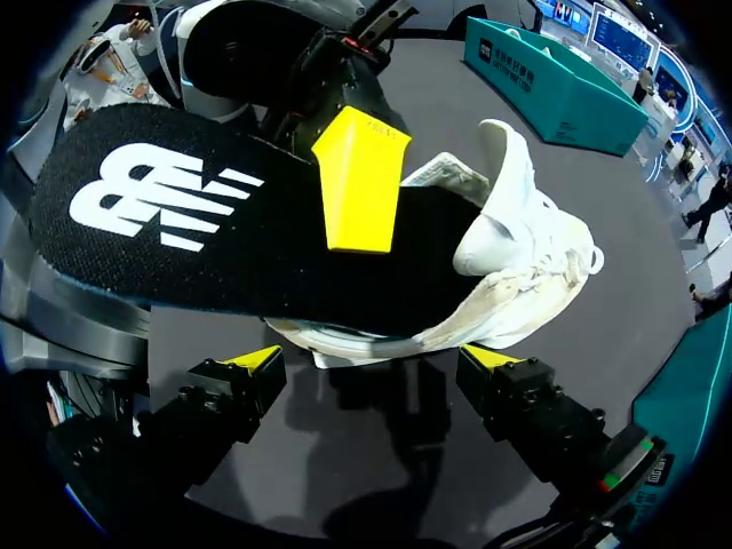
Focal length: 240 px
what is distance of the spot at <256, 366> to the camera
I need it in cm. It's 8.3 centimetres away.
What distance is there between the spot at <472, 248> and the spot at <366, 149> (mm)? Estimated: 53 millimetres.
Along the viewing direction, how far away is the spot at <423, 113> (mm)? Estimated at 320 millimetres.
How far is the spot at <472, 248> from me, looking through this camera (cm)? Looks like 8.6 centimetres.
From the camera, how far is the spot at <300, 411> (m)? About 0.177 metres from the camera.
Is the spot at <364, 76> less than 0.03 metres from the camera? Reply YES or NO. NO
